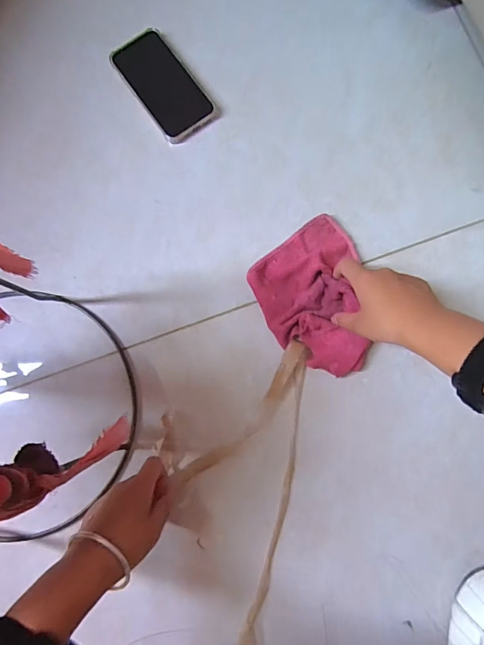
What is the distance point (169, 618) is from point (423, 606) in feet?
0.89

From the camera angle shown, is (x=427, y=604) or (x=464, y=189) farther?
(x=464, y=189)

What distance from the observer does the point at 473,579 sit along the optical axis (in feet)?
1.37

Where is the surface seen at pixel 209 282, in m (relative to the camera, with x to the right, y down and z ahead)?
(-0.040, -0.049, 0.503)

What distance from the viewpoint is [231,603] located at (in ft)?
1.44

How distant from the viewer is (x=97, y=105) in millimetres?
536

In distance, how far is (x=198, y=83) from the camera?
525mm

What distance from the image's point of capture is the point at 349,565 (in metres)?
0.45

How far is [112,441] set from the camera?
0.32 meters

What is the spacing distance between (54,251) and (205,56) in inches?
12.35

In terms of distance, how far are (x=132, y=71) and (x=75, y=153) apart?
0.419 ft

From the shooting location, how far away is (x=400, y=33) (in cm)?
53.0

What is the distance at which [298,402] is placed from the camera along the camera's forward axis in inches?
18.49

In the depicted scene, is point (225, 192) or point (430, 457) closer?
point (430, 457)

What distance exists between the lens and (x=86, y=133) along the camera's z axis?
1.766ft

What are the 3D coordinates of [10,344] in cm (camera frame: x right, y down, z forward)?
(-27.7, 2.6, 49.5)

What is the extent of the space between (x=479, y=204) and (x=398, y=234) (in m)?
0.10

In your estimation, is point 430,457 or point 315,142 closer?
point 430,457

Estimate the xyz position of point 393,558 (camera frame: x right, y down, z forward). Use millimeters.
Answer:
(163, 254, 446)

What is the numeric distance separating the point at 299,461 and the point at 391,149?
393 millimetres

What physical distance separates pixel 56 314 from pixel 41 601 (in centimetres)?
29.5
